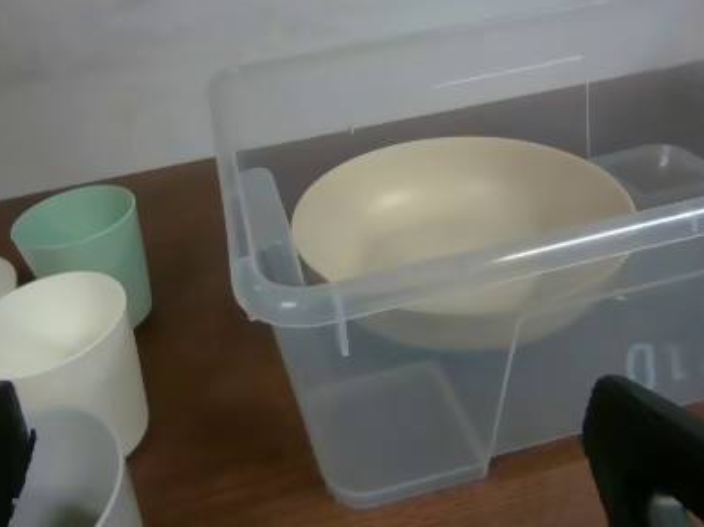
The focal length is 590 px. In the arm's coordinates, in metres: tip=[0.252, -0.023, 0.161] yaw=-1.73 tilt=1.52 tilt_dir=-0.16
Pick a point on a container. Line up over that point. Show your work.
Container: pixel (275, 268)
Spot straight below the gripper: below the picture
Gap right in the picture ≈ -0.019 m
Gap up in the picture ≈ 0.105 m
Picture right, in the arm's axes = (cos(yaw), sin(yaw)) = (cos(-1.73), sin(-1.73)) = (-0.159, -0.987)
Picture up, in the arm's axes = (-sin(yaw), cos(yaw)) = (0.987, -0.159)
Move = gap right × picture right + gap up × picture up = -0.019 × (-0.159, -0.987) + 0.105 × (0.987, -0.159) = (0.107, 0.002) m
Goal = tip + move = (0.252, -0.023) + (0.107, 0.002) = (0.359, -0.021) m
Distance to move = √(0.107² + 0.002²) = 0.107 m
Lined up before the move (within 0.02 m)? 0.107 ≥ 0.02, so no
